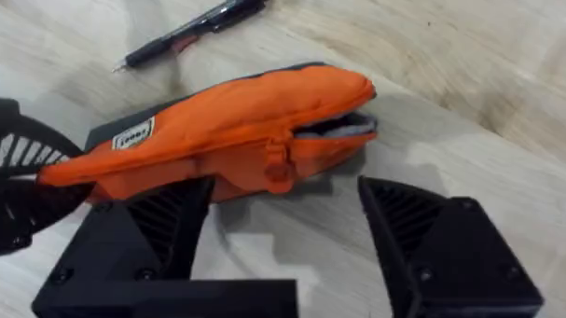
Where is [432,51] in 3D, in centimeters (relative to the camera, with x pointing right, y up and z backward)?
(11.6, 8.4, -26.4)

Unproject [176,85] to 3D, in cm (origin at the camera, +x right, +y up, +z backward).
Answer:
(-8.9, 6.2, -28.4)

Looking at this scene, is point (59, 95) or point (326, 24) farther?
point (59, 95)

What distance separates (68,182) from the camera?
0.202 m

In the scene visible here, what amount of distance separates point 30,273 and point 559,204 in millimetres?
460

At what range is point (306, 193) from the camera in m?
0.286

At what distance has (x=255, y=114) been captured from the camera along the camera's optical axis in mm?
193

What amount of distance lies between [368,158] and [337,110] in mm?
96

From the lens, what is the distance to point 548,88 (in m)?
0.260

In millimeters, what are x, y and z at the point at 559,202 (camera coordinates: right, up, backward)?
(218, -35, -270)

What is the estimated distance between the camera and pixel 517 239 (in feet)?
0.905

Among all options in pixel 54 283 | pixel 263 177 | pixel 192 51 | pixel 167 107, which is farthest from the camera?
pixel 192 51

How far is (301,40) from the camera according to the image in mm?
271

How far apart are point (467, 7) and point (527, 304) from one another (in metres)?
0.234

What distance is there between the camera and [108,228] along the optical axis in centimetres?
13.4

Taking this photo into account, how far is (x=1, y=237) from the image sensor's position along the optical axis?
17.8cm

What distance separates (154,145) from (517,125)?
0.873 feet

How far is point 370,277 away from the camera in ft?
0.952

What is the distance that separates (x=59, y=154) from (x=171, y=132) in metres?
0.088

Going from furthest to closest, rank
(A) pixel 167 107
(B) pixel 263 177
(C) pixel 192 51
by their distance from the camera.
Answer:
(C) pixel 192 51, (A) pixel 167 107, (B) pixel 263 177

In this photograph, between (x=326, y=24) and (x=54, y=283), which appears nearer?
(x=54, y=283)

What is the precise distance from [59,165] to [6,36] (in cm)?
17.7

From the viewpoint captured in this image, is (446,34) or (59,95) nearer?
(446,34)
